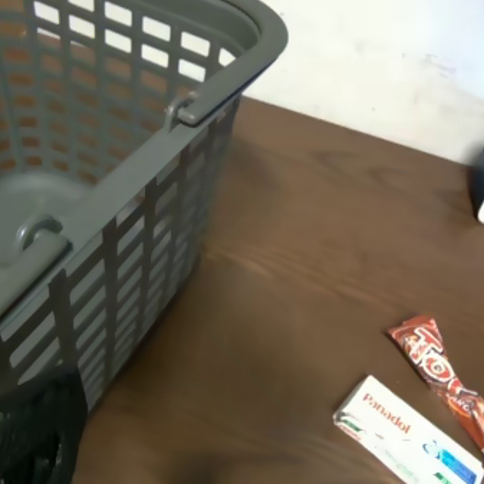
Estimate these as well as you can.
Is the small white cardboard box at pixel (428, 460) on the gripper's right or left side?
=> Right, that's it.
What is the depth gap between the gripper fingertips and the small white cardboard box at pixel (428, 460), along the approach direction only?
=> 7.7 inches along the approach axis.
In the picture from the camera on the wrist, what's the up/down difference between the small white cardboard box at pixel (428, 460) and the gripper's direction line?
=> I'd say 11.0 inches down.
